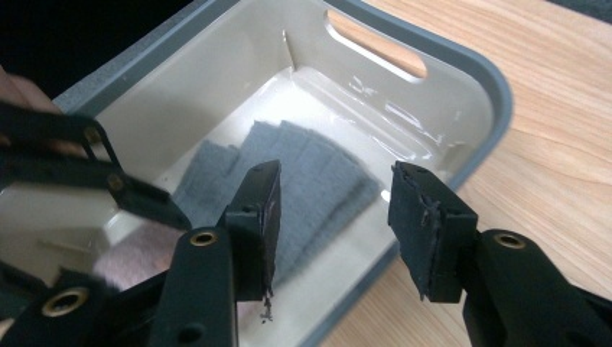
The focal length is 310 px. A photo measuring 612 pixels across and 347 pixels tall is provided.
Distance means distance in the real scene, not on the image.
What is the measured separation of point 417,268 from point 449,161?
5.72 inches

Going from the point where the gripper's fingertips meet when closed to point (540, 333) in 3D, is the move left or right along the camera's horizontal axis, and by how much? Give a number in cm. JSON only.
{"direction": "right", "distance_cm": 2.7}

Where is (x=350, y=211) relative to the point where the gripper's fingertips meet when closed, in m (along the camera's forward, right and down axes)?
(0.096, 0.021, 0.019)

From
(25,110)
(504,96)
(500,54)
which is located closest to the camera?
(25,110)

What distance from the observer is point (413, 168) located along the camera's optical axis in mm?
96

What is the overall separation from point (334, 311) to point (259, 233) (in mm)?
62

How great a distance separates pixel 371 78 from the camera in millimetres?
225

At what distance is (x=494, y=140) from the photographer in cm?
13.4

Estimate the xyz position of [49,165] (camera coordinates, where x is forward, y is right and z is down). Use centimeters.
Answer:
(12.6, -10.4, -0.3)

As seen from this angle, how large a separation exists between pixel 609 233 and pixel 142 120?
12.25 inches

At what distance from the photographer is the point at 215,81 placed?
246 millimetres

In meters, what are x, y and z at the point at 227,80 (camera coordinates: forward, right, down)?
(0.253, -0.063, -0.075)

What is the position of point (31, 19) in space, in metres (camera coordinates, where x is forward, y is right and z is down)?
(0.965, -0.848, -0.474)

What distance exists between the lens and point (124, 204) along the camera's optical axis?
148 millimetres

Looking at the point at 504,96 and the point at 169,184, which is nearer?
the point at 504,96

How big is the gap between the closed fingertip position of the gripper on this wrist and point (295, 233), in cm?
9.5

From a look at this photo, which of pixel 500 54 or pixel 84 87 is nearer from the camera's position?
pixel 500 54

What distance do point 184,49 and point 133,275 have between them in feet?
0.483

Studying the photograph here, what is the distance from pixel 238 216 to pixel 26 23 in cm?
131.5

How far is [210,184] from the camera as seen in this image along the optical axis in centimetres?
22.0

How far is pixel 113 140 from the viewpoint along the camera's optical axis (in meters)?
0.216

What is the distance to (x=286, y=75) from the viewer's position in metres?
0.281

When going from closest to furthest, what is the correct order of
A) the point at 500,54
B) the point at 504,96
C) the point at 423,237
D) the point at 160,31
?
1. the point at 423,237
2. the point at 504,96
3. the point at 500,54
4. the point at 160,31

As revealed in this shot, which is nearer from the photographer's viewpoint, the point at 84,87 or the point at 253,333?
the point at 253,333

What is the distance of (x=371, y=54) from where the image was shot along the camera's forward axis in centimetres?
20.9

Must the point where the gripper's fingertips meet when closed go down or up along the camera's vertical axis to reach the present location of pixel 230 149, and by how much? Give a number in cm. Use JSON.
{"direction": "up", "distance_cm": 2.4}

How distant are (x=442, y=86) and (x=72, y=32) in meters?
1.298
